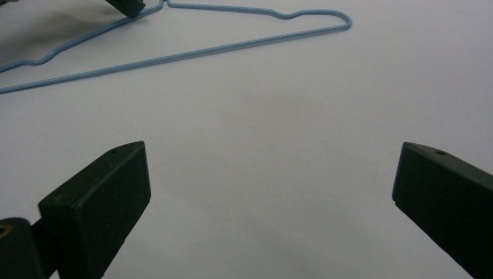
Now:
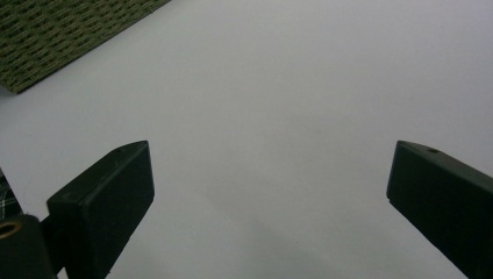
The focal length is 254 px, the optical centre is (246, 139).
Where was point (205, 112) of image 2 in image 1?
[145, 67]
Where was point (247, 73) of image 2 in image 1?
[188, 30]
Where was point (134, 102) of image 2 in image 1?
[65, 60]
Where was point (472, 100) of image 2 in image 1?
[387, 53]
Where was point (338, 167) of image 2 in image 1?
[275, 113]
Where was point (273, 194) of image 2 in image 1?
[215, 140]
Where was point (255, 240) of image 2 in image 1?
[198, 180]
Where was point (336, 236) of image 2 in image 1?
[271, 170]
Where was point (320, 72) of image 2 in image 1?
[260, 28]
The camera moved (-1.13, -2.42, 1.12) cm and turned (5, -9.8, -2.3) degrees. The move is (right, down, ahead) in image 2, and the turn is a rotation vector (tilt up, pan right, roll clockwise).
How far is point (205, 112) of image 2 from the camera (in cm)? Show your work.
Same point in image 1: (145, 67)
Lens distortion: small
Without the rotation = (145, 67) rotated by (-5, 9.8, 2.3) degrees = (196, 91)
Shift in y = 91 - 112 = -21 px
Pixels from centre = 91 - 139 = -48 px
Depth = (focal length * move down - pixels from centre * move ahead) / shift = (254 * (-2.42) - (-48) * 1.12) / (-21) = (-614.68 - (-53.76)) / (-21) = -560.92 / (-21) = 26.7 cm
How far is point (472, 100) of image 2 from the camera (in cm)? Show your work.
Same point in image 1: (387, 53)
Lens distortion: small
Without the rotation = (387, 53) rotated by (-5, 9.8, 2.3) degrees = (449, 75)
Shift in y = 75 - 100 = -25 px
Pixels from centre = 75 - 139 = -64 px
Depth = (focal length * move down - pixels from centre * move ahead) / shift = (254 * (-2.42) - (-64) * 1.12) / (-25) = (-614.68 - (-71.68)) / (-25) = -543 / (-25) = 21.7 cm
